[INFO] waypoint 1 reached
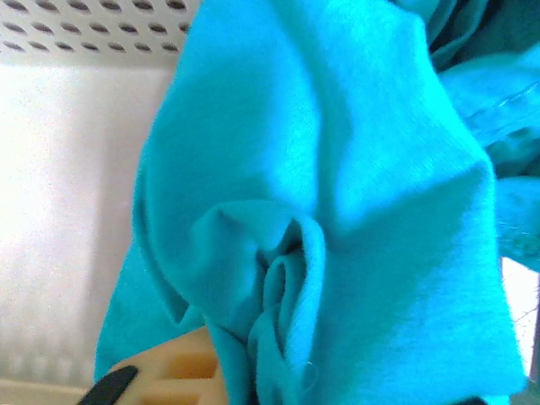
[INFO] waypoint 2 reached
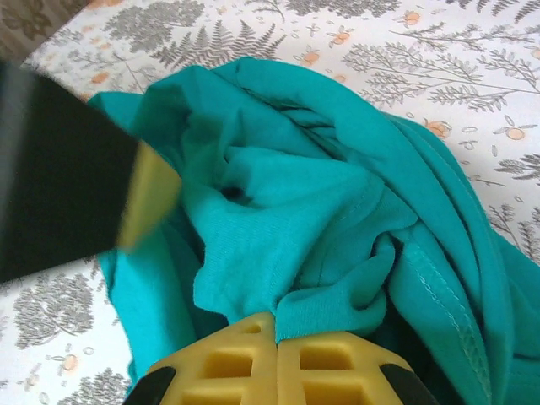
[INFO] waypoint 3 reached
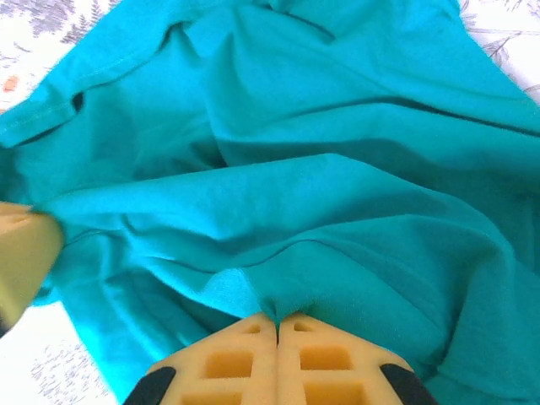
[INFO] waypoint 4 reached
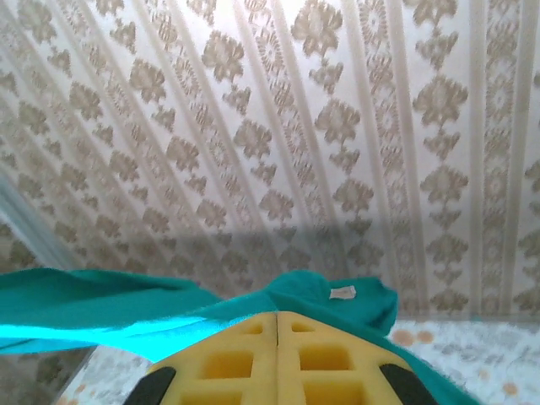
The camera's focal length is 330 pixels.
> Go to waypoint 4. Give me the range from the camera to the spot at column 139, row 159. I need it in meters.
The depth is 0.628 metres.
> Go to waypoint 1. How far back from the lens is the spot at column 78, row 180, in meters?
Around 0.193 metres.
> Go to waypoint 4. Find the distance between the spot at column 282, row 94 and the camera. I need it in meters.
Close to 0.494 metres.
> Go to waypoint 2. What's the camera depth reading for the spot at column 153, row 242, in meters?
0.133 metres, roughly.
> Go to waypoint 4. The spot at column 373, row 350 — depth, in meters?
The depth is 0.068 metres.
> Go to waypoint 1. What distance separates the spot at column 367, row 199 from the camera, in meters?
I'd say 0.068 metres.
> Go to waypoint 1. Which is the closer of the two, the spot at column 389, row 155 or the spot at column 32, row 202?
That's the spot at column 389, row 155.
